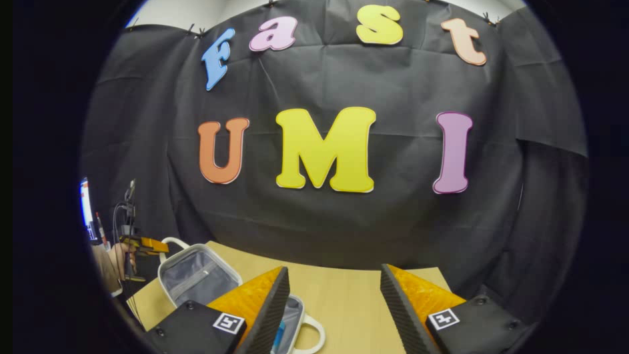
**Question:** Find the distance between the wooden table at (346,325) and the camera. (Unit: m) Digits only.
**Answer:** 0.488

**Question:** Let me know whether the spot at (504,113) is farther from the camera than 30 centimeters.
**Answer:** yes

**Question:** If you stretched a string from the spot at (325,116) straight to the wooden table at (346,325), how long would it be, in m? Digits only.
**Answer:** 0.771

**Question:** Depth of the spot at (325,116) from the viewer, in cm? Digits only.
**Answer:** 74.4

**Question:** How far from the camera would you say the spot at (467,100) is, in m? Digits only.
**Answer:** 0.605

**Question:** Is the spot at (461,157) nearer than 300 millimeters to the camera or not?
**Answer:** no

